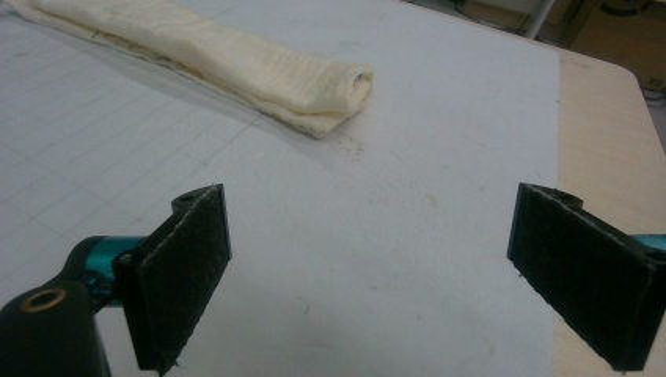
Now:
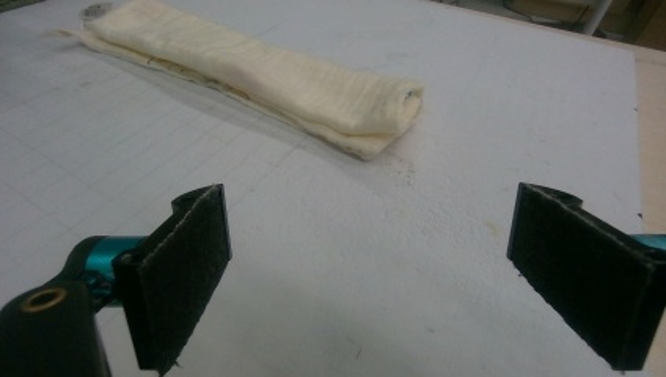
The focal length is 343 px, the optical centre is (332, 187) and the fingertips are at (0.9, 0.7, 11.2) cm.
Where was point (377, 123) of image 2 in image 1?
[328, 102]
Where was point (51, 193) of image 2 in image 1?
out of view
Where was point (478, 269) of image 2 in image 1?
[418, 235]
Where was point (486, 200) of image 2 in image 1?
[427, 175]
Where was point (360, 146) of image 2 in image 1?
[312, 125]
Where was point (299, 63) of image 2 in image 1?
[254, 45]
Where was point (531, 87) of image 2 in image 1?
[472, 78]
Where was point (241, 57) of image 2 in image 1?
[194, 35]
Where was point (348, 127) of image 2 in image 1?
[300, 106]
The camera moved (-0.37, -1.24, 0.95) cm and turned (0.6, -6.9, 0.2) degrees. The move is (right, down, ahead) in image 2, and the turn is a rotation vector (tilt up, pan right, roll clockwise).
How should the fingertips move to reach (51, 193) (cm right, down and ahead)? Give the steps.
Match in image 1: out of view, so can't triangulate
Estimated depth ≈ 18.8 cm
Right of the camera ≈ -15.6 cm
Down from the camera ≈ 0.3 cm
Offset = (right, down, depth) - fingertips = (-15.6, 0.3, 18.8) - (0.9, 0.7, 11.2) = (-16.5, -0.4, 7.6) cm
Would closing now pinch that exact spot? no
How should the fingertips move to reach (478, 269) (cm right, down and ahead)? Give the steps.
Match in image 1: (418, 235)
Lens distortion: small
With the camera's turn undone = (418, 235) rotated by (-0.6, 6.9, -0.2) degrees = (464, 240)
Parallax in y = 240 - 269 = -29 px
Pixels from centre = 240 - 187 = 53 px
Depth = (focal length × move down - pixels from centre × move ahead) / parallax = (343 × (-1.24) - 53 × 0.95) / (-29) = (-425.32 - 50.35) / (-29) = -475.67 / (-29) = 16.4 cm
Right of the camera = (x - centre x) × depth / focal length = (478 - 332) × 16.4 / 343 = 7.0 cm
Down from the camera = (y - centre y) × depth / focal length = (269 - 187) × 16.4 / 343 = 3.9 cm
Offset = (right, down, depth) - fingertips = (7.0, 3.9, 16.4) - (0.9, 0.7, 11.2) = (6.1, 3.2, 5.2) cm
Would closing now pinch that exact spot? no
